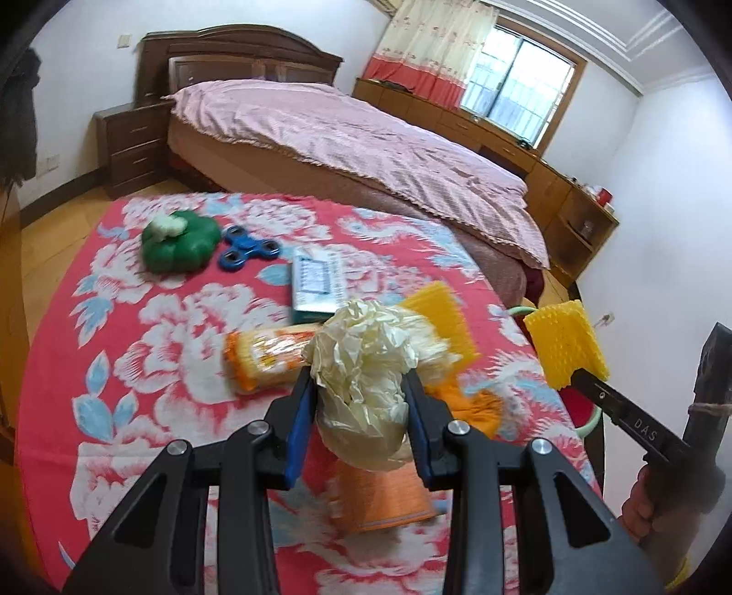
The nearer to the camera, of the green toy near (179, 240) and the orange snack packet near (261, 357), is the orange snack packet.
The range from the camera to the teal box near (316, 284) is 0.25 meters.
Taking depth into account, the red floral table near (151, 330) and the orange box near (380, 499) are 0.21 meters apart.
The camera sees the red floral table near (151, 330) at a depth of 0.18 meters.
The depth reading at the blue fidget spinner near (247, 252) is 0.28 meters.
